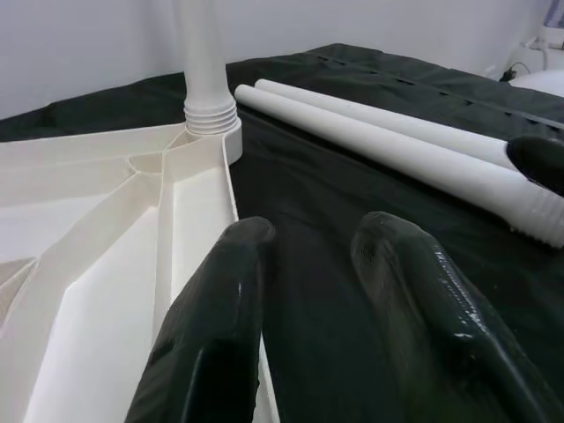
Input: How much more depth does pixel x=152, y=35 have than pixel x=338, y=147? Measure in cm. Answer in JSON.
Output: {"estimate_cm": 10.6}
Input: How far is pixel x=480, y=138 from where the picture was taken? Measure in cm. Answer in JSON.
Output: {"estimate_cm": 32.5}
Input: Kindly provide the distance between pixel x=152, y=35 and pixel x=347, y=204. Measure in cm. Answer in JSON.
Output: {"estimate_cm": 35.8}
Input: Taking depth into account, what's the distance between pixel x=480, y=138 and pixel x=308, y=244? Measure in cm. Answer in JSON.
Output: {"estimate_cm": 19.5}
Input: what is distance of pixel x=530, y=245 to the camera
Measure in cm. Answer in JSON.
Output: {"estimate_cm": 25.0}
Input: Estimate the distance from the camera to pixel x=541, y=249. Measure in cm. Answer in JSON.
Output: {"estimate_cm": 24.6}
Input: How far away does pixel x=308, y=244 sit from the point where this was shot? Measure in cm. Answer in JSON.
Output: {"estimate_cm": 25.7}
Input: In this picture, how far from the camera is pixel x=347, y=204? Measure in cm. Answer in JSON.
Output: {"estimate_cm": 29.2}
